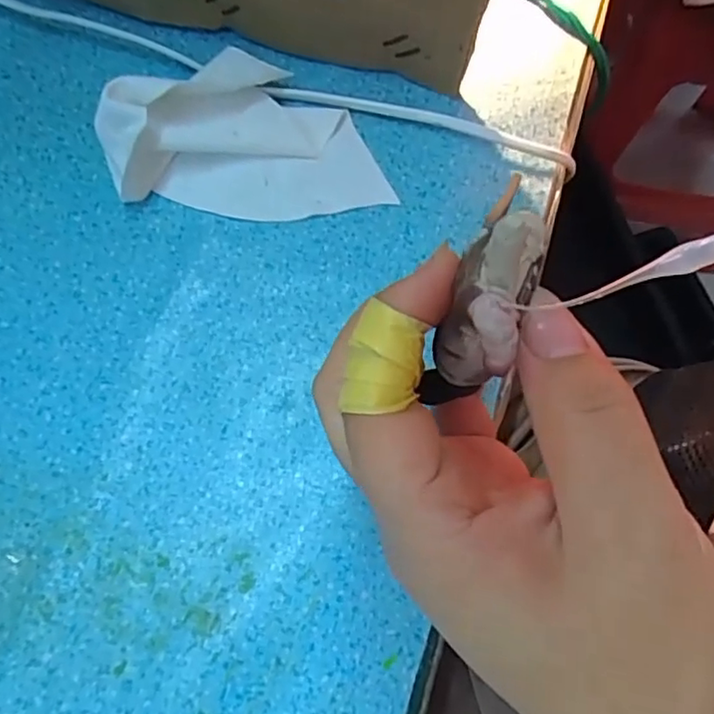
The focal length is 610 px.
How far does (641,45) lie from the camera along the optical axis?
805 mm

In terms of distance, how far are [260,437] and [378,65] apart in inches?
7.04

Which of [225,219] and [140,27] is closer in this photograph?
[225,219]

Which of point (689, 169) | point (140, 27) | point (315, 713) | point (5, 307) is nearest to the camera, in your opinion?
point (315, 713)

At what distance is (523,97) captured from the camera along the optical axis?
0.926 feet

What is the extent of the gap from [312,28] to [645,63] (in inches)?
29.36

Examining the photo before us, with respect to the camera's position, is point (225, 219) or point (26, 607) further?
point (225, 219)

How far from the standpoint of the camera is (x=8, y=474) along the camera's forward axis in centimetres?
22.1

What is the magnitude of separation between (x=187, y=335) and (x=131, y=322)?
0.077 ft

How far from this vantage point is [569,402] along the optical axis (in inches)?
5.03

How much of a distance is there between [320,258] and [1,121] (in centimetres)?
16.0

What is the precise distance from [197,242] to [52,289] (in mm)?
62

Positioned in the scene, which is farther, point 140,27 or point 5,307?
point 140,27

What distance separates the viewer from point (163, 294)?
0.804 ft

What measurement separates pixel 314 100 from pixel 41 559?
21.9 cm

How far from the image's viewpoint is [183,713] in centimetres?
19.9

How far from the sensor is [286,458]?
228 mm

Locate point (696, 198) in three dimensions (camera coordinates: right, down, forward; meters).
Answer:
(0.527, -0.247, 0.959)

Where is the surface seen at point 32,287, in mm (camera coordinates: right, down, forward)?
(-133, -28, 244)

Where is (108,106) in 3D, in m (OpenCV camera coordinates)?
(-0.096, -0.097, 0.230)

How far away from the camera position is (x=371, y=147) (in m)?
0.272

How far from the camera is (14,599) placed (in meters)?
0.208

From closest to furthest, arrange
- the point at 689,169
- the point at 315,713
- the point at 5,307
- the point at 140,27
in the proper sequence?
the point at 315,713 < the point at 5,307 < the point at 140,27 < the point at 689,169
